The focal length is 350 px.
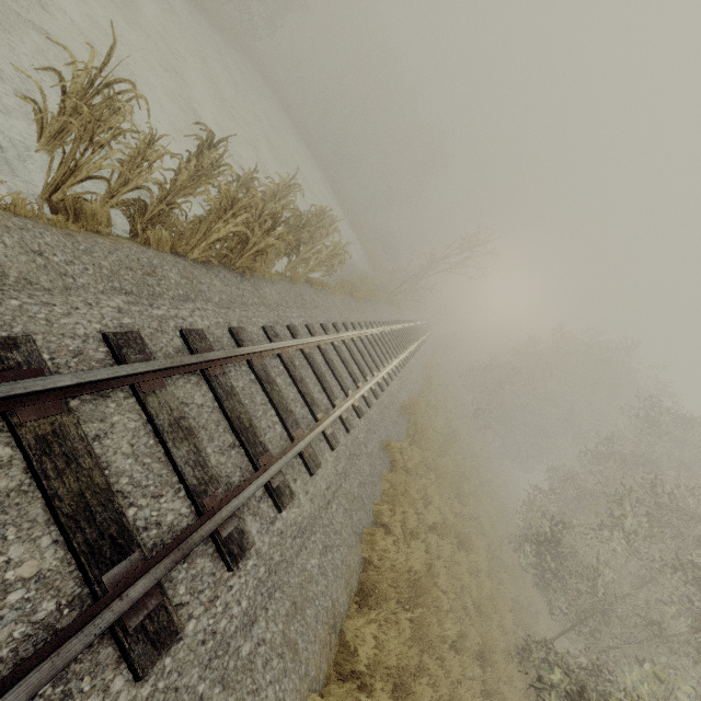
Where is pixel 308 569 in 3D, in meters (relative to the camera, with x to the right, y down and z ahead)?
(-0.52, 2.67, 4.28)

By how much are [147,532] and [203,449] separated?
36.6 inches

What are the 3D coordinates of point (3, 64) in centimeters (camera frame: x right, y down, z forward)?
(-535, -442, 541)

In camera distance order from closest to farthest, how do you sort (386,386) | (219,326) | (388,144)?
(219,326)
(386,386)
(388,144)

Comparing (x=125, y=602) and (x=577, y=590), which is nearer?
(x=125, y=602)

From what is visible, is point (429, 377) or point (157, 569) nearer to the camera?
point (157, 569)

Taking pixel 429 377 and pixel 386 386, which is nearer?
pixel 386 386

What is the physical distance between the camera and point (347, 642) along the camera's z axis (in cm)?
470

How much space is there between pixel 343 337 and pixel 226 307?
4.65 m

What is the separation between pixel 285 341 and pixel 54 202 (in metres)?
3.57

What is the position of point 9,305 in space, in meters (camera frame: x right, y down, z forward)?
(-2.71, -0.36, 2.79)

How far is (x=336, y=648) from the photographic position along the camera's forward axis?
4.54 m

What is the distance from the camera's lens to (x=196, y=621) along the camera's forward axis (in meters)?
2.72

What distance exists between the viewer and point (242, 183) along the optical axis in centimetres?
1022

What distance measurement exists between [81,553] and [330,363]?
6.00m

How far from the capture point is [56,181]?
4379mm

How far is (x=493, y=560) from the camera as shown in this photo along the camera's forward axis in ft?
41.4

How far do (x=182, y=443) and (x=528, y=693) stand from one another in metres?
11.3

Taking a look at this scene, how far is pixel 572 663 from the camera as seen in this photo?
8.79m

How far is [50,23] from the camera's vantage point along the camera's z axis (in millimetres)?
7211

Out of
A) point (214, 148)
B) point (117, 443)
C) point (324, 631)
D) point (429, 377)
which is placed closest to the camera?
point (117, 443)
